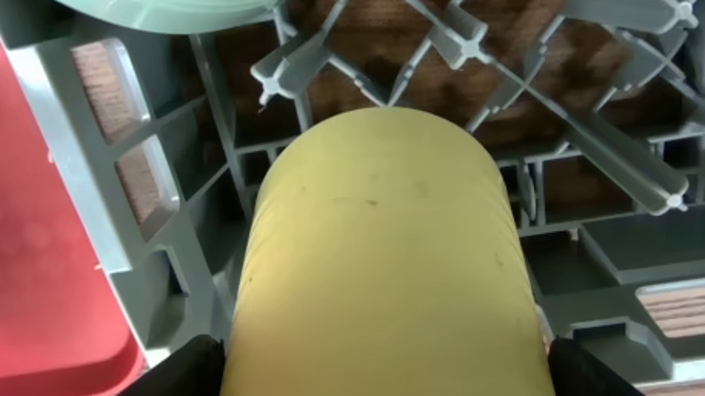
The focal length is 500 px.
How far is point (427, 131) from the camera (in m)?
0.107
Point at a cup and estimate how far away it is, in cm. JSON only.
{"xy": [382, 242], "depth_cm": 8.6}
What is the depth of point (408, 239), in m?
0.087
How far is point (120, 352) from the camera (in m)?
0.277
